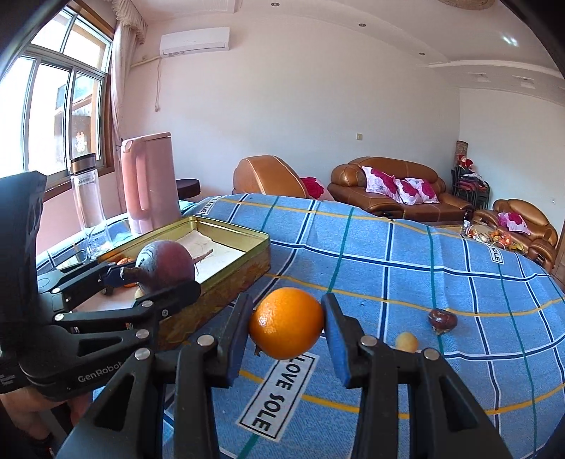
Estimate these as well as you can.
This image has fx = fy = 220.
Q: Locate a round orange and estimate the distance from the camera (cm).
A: (287, 323), 9 centimeters
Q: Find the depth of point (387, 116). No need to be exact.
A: ~241 centimeters
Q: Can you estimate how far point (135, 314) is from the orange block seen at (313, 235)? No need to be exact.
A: I don't see an orange block.
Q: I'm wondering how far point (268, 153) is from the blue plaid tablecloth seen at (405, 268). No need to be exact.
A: ~232 centimeters
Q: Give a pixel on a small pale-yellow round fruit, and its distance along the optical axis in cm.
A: (406, 341), 17 centimeters
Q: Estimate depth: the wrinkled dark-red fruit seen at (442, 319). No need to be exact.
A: ~19 centimeters
